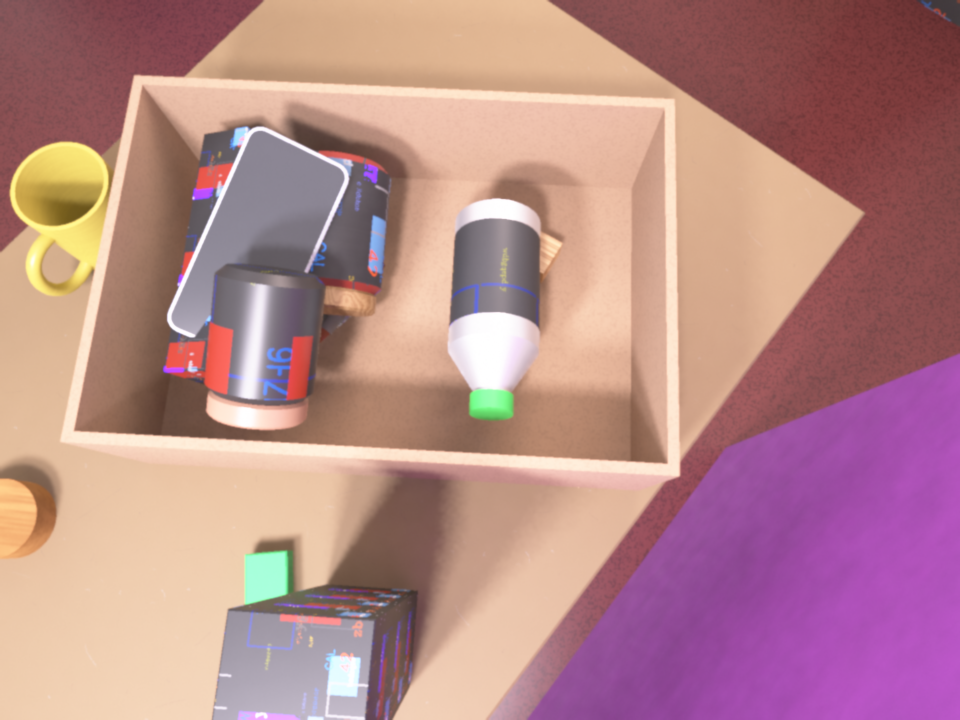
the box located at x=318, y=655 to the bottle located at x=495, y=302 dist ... 25 cm
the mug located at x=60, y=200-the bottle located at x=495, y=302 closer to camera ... the bottle
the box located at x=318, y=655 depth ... 32 cm
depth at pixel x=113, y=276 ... 48 cm
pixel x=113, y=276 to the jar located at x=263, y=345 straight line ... 14 cm
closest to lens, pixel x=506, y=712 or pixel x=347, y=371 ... pixel x=347, y=371
